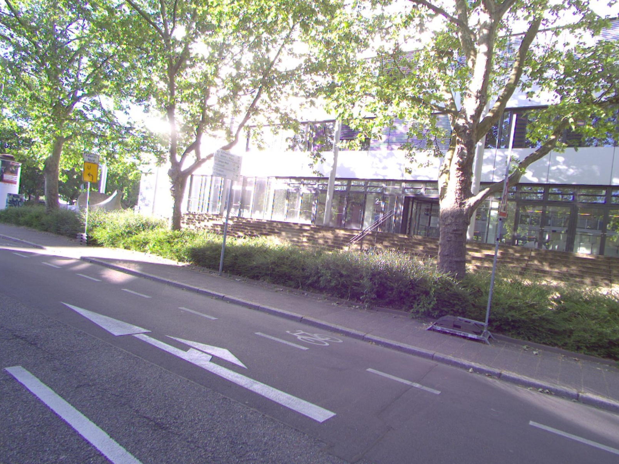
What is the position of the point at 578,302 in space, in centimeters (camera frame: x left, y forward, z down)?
(-549, 743, 139)

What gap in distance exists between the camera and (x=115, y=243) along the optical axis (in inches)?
595

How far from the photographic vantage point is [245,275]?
11223 millimetres

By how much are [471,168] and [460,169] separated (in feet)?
1.02

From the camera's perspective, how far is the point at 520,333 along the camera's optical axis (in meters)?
7.11

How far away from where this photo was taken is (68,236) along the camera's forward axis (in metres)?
17.7

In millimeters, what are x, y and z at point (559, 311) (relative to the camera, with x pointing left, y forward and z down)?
(-5007, 7297, 1541)

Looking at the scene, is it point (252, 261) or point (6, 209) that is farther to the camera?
point (6, 209)

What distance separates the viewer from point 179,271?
1155 cm

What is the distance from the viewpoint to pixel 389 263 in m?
9.09

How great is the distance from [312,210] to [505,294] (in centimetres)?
1875

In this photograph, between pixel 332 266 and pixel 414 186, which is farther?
pixel 414 186

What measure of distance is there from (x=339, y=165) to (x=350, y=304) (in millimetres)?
16831

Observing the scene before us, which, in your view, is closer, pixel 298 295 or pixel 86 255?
pixel 298 295

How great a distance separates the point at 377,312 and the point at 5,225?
71.7 feet

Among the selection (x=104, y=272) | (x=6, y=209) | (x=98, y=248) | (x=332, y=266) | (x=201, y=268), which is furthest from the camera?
(x=6, y=209)

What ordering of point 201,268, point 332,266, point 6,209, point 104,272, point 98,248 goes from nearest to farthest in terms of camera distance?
1. point 332,266
2. point 104,272
3. point 201,268
4. point 98,248
5. point 6,209

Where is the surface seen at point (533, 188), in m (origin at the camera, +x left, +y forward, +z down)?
(-13.32, 21.93, -2.52)

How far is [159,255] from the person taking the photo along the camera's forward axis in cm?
1372

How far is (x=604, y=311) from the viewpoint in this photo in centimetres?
684

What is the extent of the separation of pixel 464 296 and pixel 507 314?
85cm

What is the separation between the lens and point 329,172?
82.9ft

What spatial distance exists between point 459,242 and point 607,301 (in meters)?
3.23
